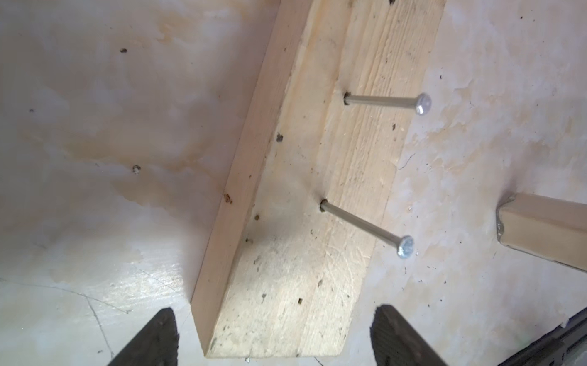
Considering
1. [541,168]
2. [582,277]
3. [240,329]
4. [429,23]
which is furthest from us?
[582,277]

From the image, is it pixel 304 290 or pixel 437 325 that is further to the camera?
pixel 437 325

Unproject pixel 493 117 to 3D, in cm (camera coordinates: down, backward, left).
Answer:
(-5.8, -27.1, -18.4)

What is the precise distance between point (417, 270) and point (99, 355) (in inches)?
9.00

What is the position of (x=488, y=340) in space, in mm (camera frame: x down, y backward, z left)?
(162, -333, -213)

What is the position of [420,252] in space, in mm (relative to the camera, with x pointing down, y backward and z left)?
(53, -245, -104)

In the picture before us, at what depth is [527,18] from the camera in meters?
0.276

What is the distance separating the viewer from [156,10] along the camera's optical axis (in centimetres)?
11.7

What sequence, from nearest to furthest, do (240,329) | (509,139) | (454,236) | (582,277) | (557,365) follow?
(240,329), (454,236), (509,139), (557,365), (582,277)

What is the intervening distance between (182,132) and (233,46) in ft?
0.160

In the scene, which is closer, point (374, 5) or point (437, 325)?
point (374, 5)

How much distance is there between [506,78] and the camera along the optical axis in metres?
0.273

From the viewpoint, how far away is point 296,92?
0.119m

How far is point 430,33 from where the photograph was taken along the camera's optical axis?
15.4 cm

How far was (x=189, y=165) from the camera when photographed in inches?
5.34

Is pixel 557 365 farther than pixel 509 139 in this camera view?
Yes

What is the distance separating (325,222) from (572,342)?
557 mm

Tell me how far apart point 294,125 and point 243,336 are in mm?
91

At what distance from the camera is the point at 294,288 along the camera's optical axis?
5.32 inches

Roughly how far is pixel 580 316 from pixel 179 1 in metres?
0.664

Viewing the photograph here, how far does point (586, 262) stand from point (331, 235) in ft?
0.824

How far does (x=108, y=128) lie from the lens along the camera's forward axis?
0.115 m

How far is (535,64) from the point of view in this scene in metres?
0.297
